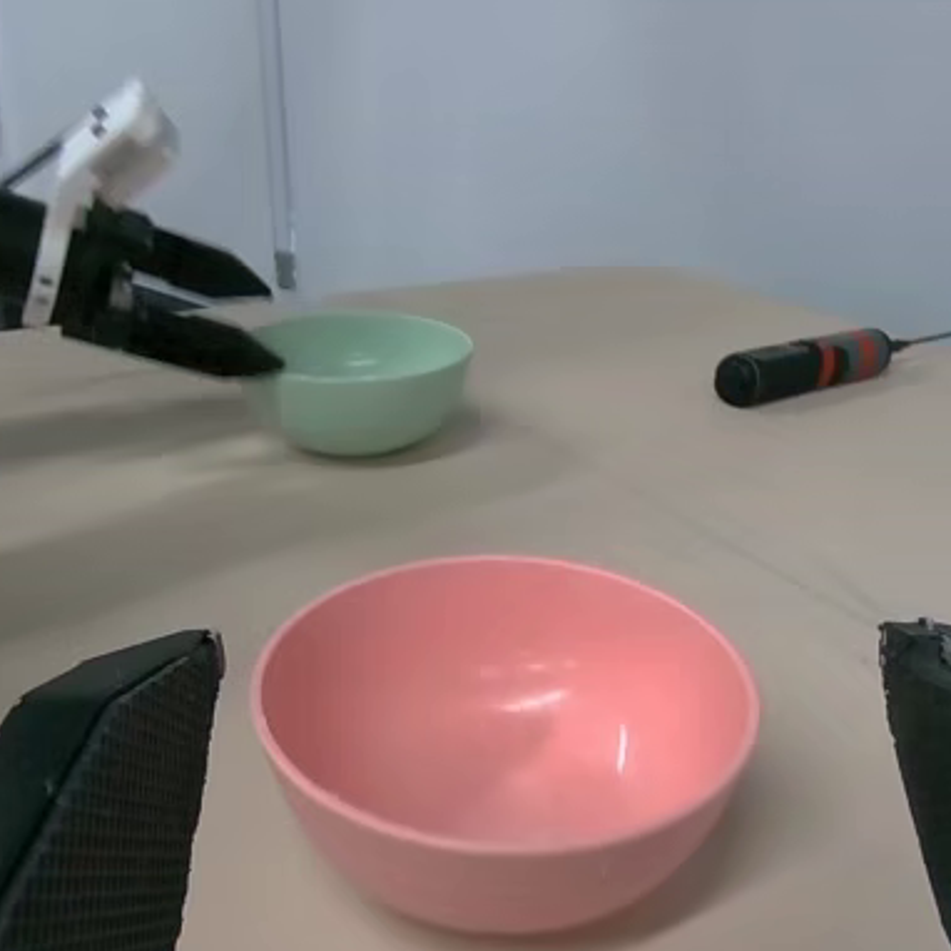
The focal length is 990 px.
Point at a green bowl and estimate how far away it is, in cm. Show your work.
Location: (327, 407)
Endpoints: (278, 376), (459, 394)
Size in the image = sqrt((459 - 278)**2 + (394 - 376)**2) = 182 px
Real size ~ 9.4 cm
Depth = focal length * real size / size in the image = 990 * 9.4 / 182 = 51.1 cm
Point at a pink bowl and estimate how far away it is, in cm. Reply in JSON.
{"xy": [506, 738], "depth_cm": 30.7}
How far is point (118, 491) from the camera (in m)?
0.476
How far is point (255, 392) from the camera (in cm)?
49.1
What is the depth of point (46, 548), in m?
0.425
